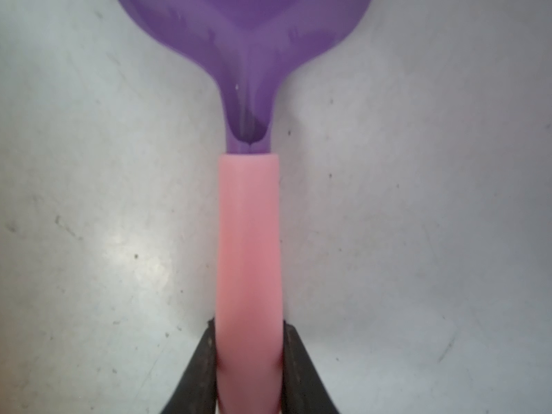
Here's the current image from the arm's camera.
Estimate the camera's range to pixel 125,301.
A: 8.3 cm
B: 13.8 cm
A: 8.3 cm
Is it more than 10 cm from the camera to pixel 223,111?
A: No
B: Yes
A: No
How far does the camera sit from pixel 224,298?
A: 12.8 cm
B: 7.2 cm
B: 7.2 cm
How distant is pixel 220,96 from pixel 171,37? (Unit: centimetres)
1.9 cm
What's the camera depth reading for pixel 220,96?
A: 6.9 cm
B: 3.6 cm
A: 6.9 cm
